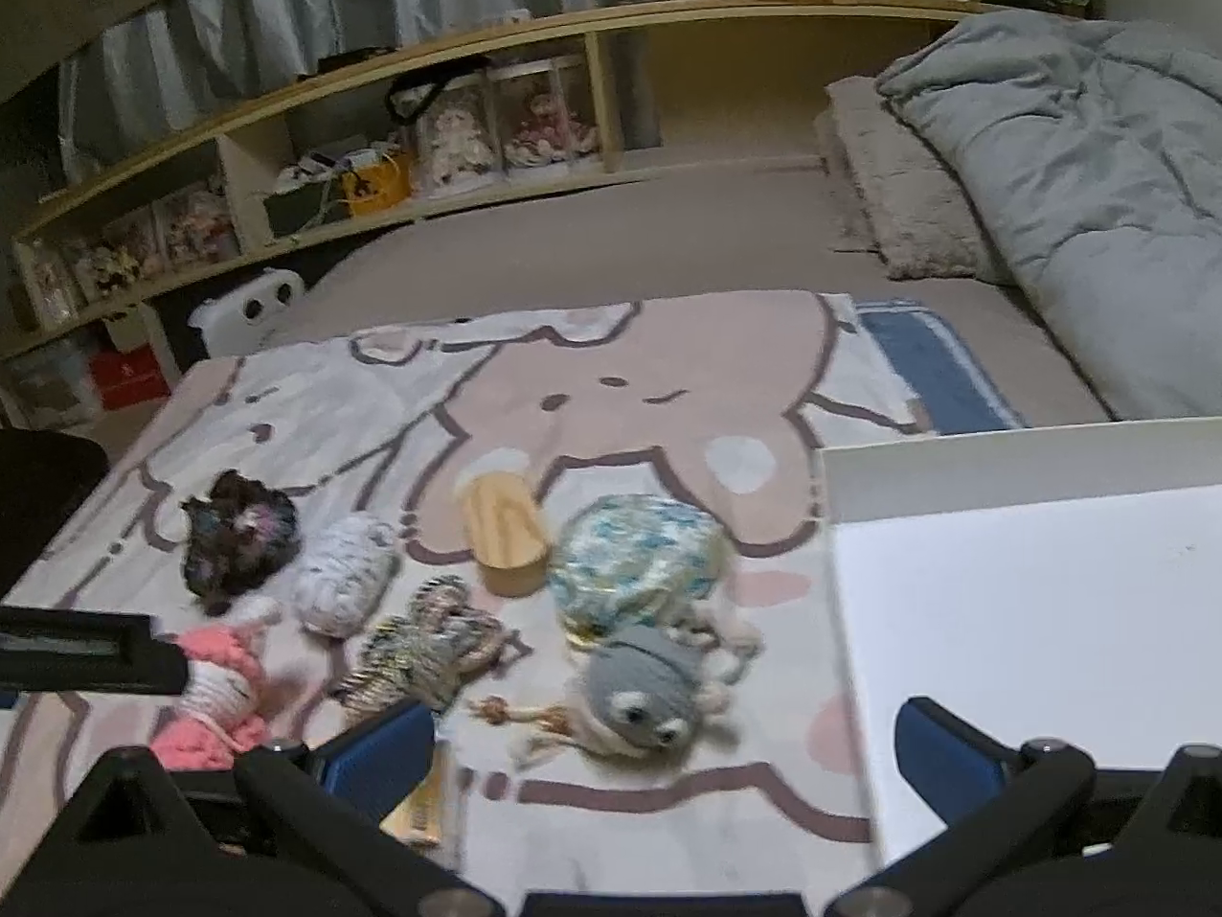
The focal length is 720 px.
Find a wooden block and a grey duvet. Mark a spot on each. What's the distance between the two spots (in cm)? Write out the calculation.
Wooden block: pixel (503, 521), depth ~ 40.5 cm
Grey duvet: pixel (1200, 227), depth ~ 47.3 cm
Difference across the image ~ 63.6 cm
Depth difference = 47.3 - 40.5 = 6.8 cm
Straight-line distance = sqrt(difference across the image**2 + depth difference**2) = sqrt(63.6**2 + 6.8**2) = 64.0 cm
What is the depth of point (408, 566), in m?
0.405
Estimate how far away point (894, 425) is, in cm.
45.1
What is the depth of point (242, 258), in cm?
109.9
